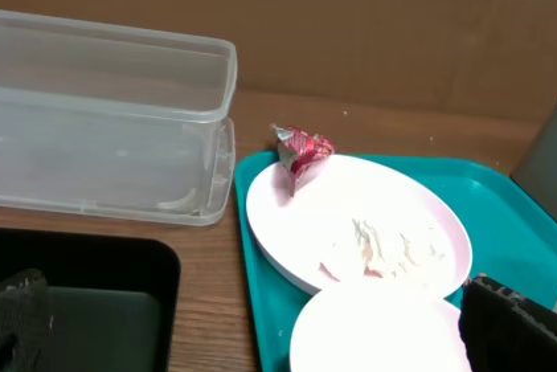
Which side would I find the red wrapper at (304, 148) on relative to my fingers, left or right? right
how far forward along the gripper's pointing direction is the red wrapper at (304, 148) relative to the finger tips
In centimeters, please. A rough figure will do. 29 cm
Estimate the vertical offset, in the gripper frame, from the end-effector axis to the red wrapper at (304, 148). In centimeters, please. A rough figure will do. down by 11 cm
